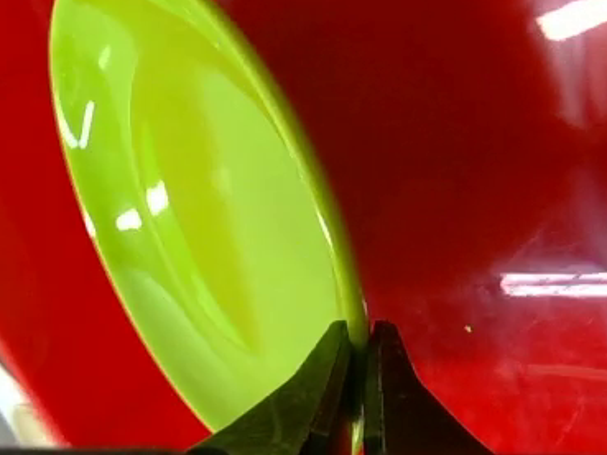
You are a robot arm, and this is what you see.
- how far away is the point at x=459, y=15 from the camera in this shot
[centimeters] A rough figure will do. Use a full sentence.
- From where the picture was taken, the point at x=459, y=15 is about 16 centimeters away.
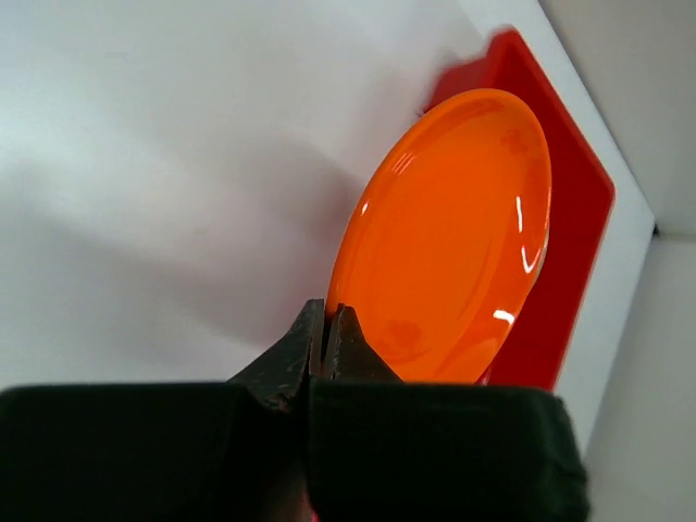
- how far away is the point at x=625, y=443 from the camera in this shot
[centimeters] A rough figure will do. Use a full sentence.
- From where the picture was taken, the point at x=625, y=443 is about 78 centimeters away.
